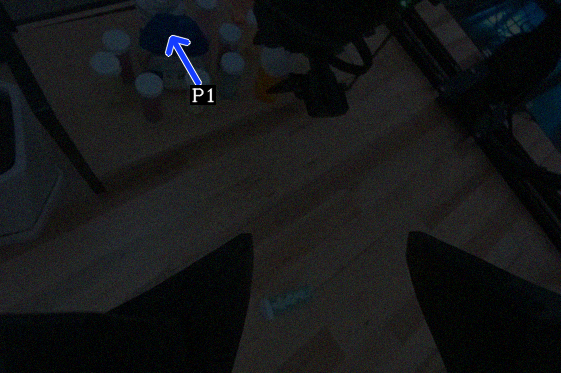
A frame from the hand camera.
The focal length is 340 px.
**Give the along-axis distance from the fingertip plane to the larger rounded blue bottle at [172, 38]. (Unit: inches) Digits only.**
11.0

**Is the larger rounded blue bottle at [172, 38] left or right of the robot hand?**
left

